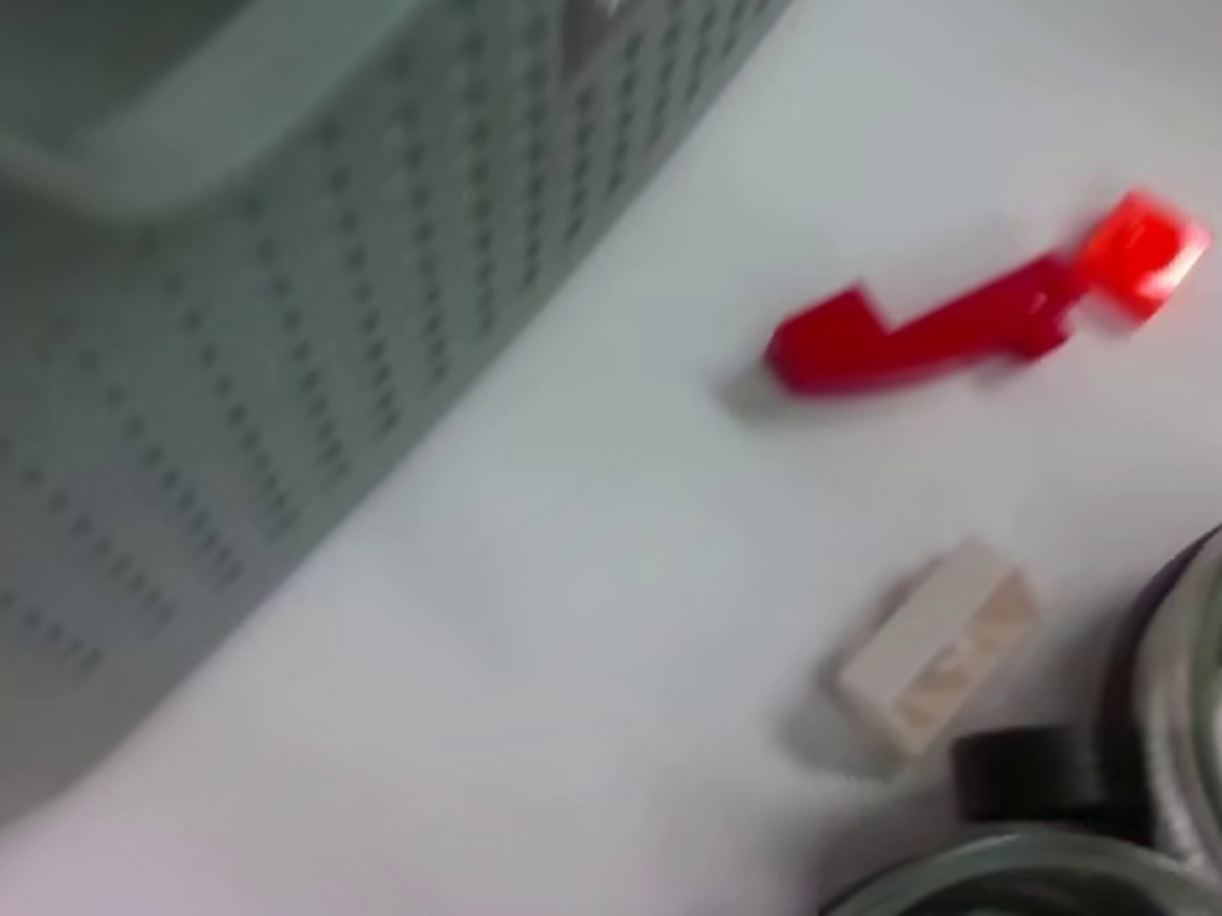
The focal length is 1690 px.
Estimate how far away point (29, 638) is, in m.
0.187
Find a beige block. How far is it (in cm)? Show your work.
Location: (936, 644)
Edges: (864, 729), (1012, 562)
Span in pixels = √((1012 − 864)² + (729 − 562)²) = 223 px
True span ≈ 3.4 cm
Distance from the camera = focal length × true span / span in pixels = 1690 × 3.4 / 223 = 25.8 cm
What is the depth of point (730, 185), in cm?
30.0
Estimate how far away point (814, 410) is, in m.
0.283
